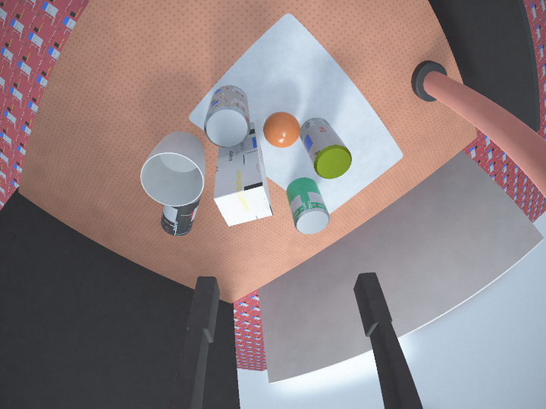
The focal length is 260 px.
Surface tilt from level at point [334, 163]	0°
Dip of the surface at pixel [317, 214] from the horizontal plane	2°
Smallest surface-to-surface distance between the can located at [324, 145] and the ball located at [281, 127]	0.010 m
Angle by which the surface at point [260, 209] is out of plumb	90°
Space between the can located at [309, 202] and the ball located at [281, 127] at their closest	0.107 m
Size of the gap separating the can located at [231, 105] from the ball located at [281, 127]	0.037 m
